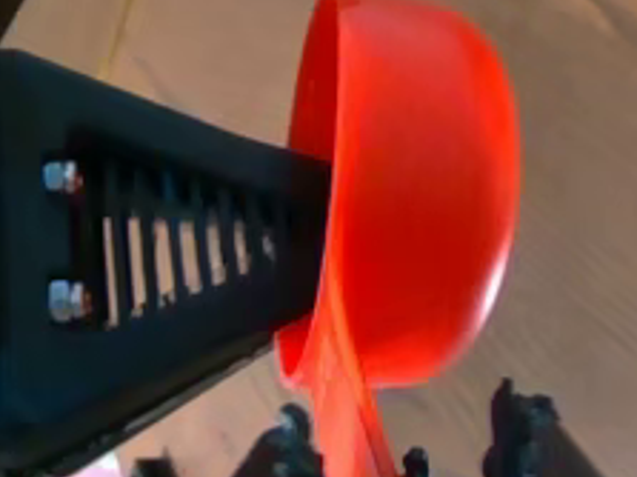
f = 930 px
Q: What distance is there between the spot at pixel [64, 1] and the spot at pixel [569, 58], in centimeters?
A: 60.3 cm.
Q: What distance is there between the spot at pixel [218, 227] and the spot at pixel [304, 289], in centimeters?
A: 1.8 cm.
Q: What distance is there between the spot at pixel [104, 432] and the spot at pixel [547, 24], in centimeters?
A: 28.2 cm.
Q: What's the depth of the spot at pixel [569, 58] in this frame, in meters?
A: 0.358 m.
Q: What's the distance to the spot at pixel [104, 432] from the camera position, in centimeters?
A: 14.9 cm.
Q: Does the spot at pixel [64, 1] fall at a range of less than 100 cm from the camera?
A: Yes.
